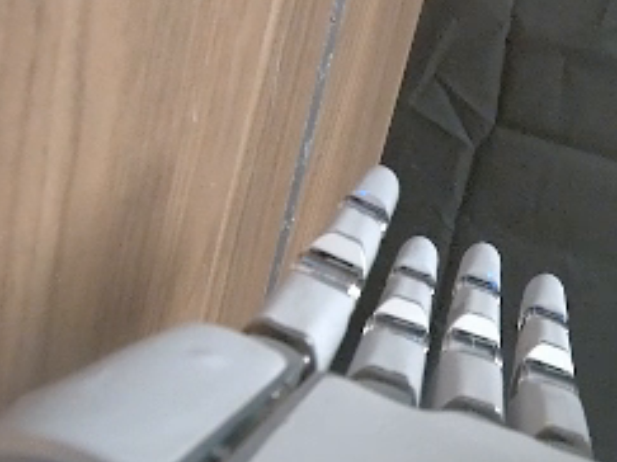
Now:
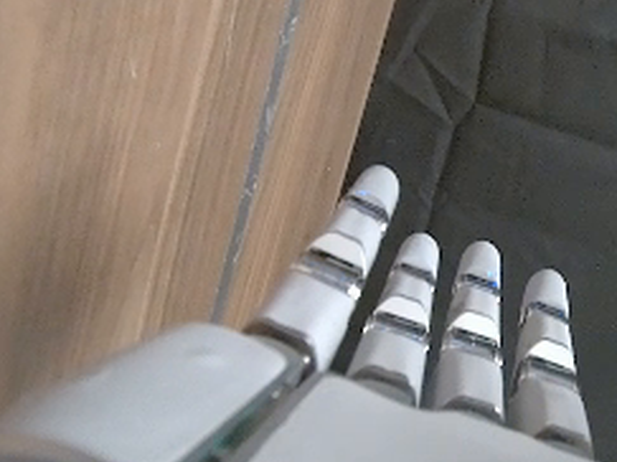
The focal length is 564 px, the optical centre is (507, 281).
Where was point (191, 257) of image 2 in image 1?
[237, 290]
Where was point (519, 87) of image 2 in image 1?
[538, 109]
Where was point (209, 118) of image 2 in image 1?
[256, 155]
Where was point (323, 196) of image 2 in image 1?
hidden
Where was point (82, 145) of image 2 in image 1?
[150, 190]
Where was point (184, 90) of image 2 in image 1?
[235, 130]
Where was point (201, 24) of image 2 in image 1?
[252, 66]
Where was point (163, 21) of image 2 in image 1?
[221, 67]
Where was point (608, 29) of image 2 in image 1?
out of view
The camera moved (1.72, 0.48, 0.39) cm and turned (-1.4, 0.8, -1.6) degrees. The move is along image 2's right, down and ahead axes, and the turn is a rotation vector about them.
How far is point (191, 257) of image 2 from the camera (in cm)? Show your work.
Same point in image 1: (237, 290)
Lens distortion: small
With the camera's turn undone = (237, 290) rotated by (1.4, -0.8, 1.6) degrees = (227, 269)
Parallax in x = 227 - 191 = 36 px
Pixels from centre = 227 - 507 = -280 px
Depth = (focal length * move right - pixels from centre * move ahead) / parallax = (564 * 1.72 - (-280) * 0.39) / 36 = (970.08 - (-109.2)) / 36 = 1079.28 / 36 = 30.0 cm
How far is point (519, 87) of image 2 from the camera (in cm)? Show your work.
Same point in image 1: (538, 109)
Lens distortion: small, but non-square pixels can throw off triangulation
Estimated depth ≈ 60.3 cm
